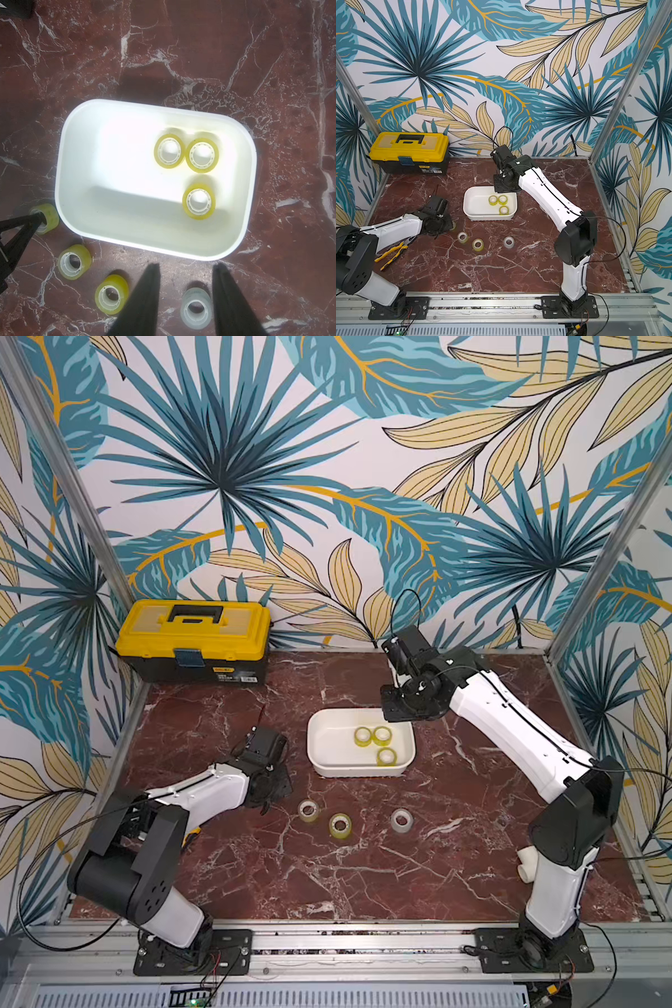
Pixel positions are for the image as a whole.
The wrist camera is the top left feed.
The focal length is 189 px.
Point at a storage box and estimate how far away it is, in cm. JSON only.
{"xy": [60, 174], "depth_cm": 24.3}
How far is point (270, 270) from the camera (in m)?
0.284
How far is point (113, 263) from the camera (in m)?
0.307
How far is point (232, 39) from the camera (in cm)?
28.3
